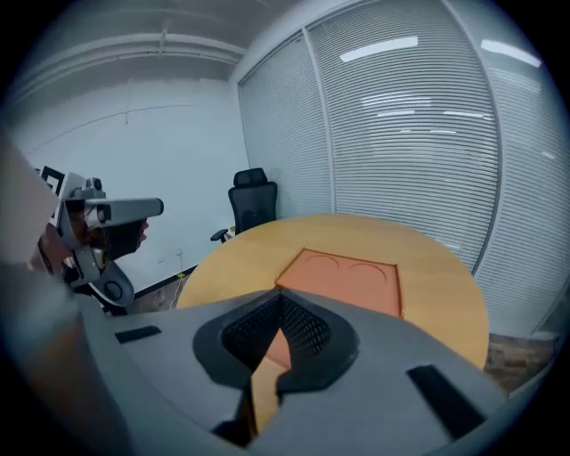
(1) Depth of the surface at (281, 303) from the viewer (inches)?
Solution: 3.7 in
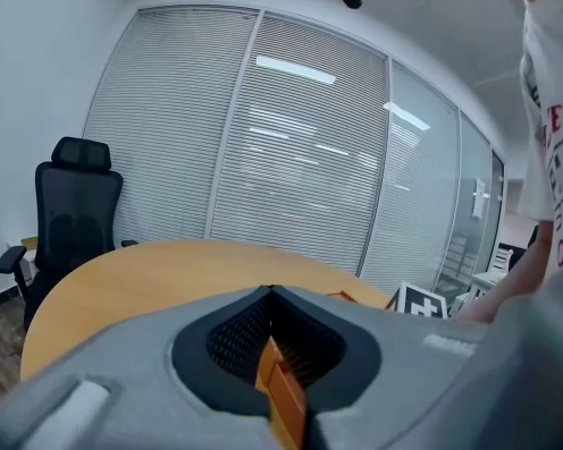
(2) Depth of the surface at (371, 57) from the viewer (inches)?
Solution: 34.9 in
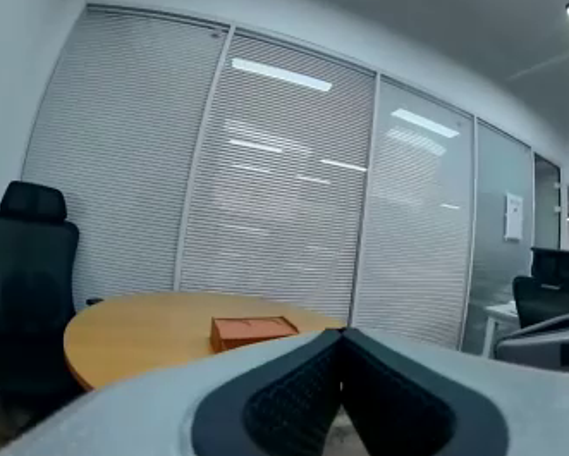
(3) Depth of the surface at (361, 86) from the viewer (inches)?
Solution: 64.7 in
